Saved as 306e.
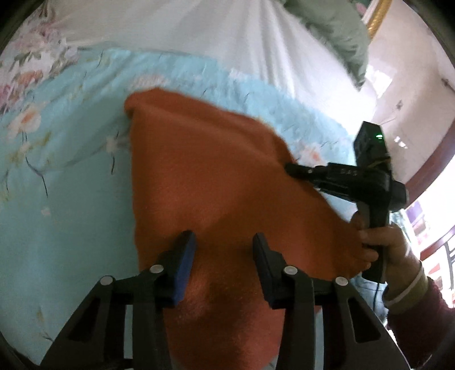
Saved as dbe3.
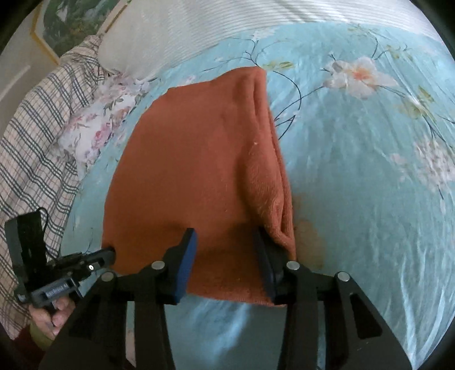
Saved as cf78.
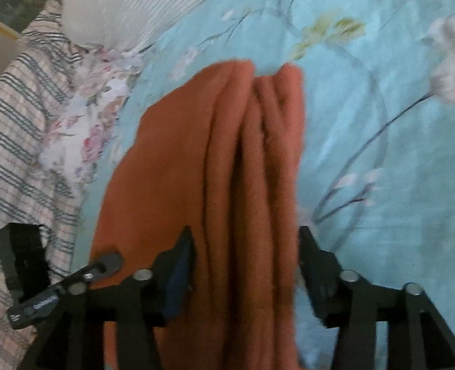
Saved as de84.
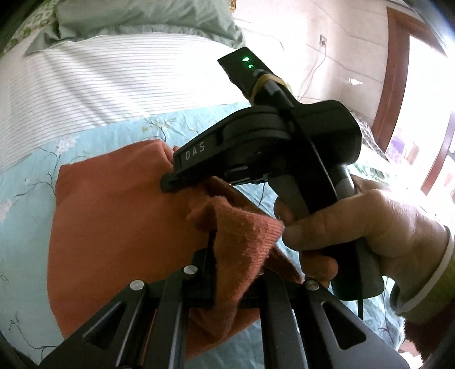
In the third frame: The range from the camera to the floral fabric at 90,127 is 51.9 centimeters.
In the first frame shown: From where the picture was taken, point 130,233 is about 13.5 centimeters away.
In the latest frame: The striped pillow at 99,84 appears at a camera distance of 28.8 centimeters.
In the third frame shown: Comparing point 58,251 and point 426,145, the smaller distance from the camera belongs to point 426,145.
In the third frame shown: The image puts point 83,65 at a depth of 57.4 centimeters.
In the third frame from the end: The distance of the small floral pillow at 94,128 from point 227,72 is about 54.2 centimeters.
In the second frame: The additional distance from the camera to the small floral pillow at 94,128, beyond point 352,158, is 36.0 centimeters.
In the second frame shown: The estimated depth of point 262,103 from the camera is 15.3 centimeters.
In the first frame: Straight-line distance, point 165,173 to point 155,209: 3.5 centimeters.
